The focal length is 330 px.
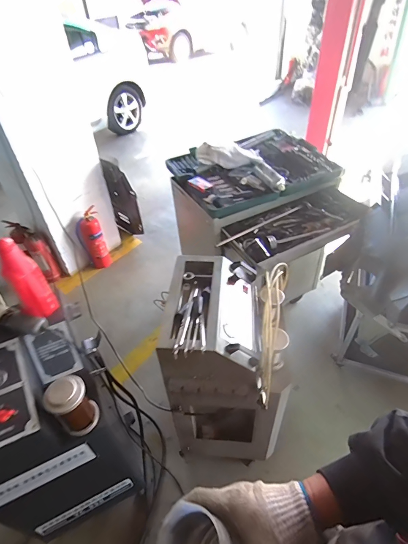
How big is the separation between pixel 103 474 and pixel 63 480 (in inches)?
5.71

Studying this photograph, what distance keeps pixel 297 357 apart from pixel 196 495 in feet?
5.328

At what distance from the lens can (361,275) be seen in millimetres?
1199

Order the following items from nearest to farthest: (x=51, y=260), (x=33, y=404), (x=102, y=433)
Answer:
(x=33, y=404)
(x=102, y=433)
(x=51, y=260)

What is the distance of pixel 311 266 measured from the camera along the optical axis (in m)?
1.955

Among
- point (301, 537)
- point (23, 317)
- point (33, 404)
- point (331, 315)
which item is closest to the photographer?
point (301, 537)

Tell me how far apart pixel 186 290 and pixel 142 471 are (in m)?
0.922

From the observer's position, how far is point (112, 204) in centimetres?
267.4

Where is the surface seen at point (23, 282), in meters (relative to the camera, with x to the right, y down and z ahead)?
(-0.472, 0.027, 0.848)

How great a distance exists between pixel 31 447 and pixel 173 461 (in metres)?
0.830

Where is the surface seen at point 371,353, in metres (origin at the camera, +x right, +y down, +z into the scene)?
(0.704, 0.343, 1.371)

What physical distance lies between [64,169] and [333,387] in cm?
218.5

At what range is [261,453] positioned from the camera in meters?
1.353

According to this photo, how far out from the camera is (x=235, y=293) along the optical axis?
1116mm

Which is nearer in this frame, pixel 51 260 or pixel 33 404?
pixel 33 404

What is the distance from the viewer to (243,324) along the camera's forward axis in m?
1.033

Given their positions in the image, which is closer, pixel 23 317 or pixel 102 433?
pixel 23 317

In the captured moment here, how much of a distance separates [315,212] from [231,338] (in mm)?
816

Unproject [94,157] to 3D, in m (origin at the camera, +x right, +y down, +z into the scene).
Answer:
(-0.777, -0.810, 2.305)

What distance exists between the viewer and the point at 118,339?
87.46 inches

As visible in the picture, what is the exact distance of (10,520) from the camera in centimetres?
113.6

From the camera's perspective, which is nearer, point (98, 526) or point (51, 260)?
point (98, 526)

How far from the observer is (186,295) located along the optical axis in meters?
1.103
